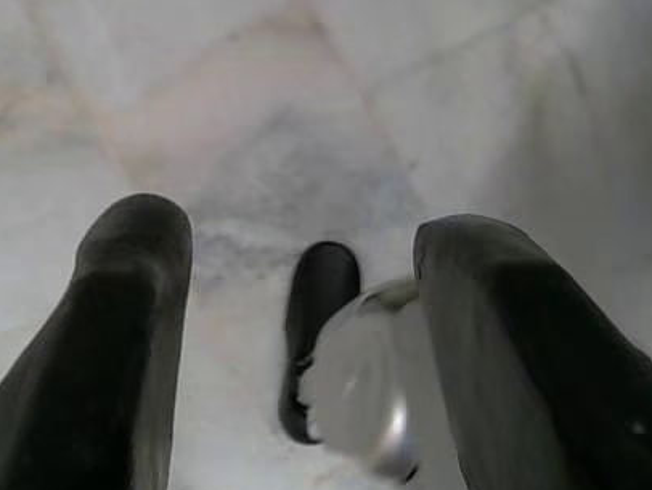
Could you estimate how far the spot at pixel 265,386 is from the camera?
~65.0 cm
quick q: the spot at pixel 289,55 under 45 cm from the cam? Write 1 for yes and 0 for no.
0
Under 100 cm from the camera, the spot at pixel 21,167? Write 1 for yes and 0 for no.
1
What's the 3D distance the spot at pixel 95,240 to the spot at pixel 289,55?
~59.4 cm
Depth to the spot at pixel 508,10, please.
~66.7 cm
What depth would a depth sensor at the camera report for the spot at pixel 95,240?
~8.1 cm
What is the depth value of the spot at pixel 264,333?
~64.9 cm
